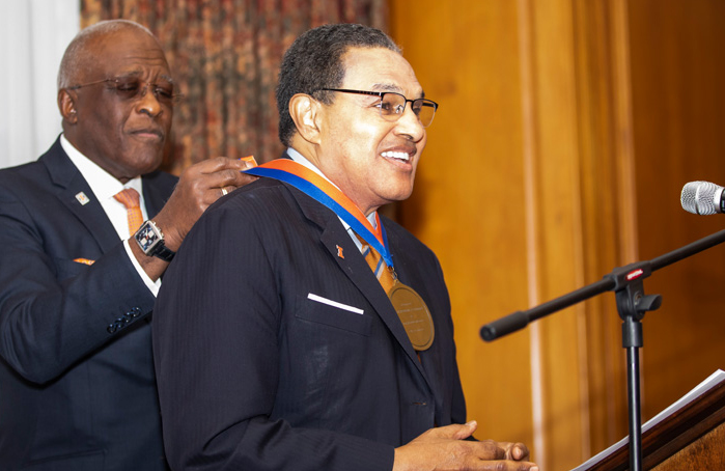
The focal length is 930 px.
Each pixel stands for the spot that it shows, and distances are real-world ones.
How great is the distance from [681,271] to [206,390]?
2866 millimetres

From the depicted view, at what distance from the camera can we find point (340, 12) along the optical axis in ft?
12.8

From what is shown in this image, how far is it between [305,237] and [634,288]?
68cm

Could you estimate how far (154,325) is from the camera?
1.74m

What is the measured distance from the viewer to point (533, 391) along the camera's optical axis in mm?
3636

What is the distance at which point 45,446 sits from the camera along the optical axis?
87.5 inches

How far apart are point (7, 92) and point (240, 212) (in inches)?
72.2

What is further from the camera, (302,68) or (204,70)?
(204,70)

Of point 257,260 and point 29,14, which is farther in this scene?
point 29,14

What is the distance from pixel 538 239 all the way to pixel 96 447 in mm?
2020

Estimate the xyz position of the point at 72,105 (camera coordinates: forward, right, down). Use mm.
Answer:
(2592, -813, -364)

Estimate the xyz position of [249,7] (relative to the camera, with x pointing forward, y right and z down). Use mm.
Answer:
(3625, -440, -884)

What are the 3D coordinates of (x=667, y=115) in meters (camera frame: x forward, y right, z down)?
(4.05, 1.32, -0.52)

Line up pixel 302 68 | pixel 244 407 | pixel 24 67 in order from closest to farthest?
pixel 244 407 < pixel 302 68 < pixel 24 67

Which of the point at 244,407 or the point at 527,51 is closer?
the point at 244,407

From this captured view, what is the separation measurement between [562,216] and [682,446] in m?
2.16

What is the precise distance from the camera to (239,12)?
3.57 m

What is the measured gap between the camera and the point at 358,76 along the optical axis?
198 cm

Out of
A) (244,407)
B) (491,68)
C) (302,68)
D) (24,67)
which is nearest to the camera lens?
(244,407)

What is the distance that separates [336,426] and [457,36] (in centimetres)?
258

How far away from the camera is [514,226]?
12.2 ft

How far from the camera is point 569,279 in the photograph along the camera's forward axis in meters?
3.62

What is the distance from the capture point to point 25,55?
326cm
